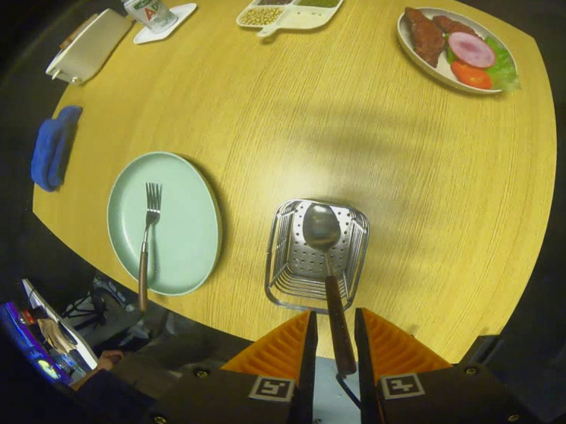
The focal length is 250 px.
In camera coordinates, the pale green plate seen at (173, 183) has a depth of 324 millimeters.
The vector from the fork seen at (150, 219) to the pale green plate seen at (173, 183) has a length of 73 millimeters.
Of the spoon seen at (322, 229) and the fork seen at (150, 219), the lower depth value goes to the spoon.
